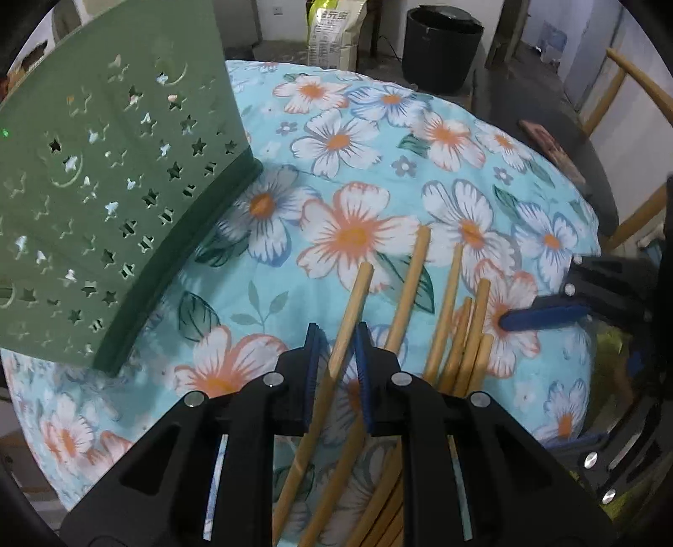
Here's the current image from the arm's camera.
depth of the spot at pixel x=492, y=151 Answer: Approx. 16.9 cm
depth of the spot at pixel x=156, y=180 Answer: Approx. 10.0 cm
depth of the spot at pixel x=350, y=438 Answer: Approx. 9.5 cm
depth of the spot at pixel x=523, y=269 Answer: Approx. 12.9 cm
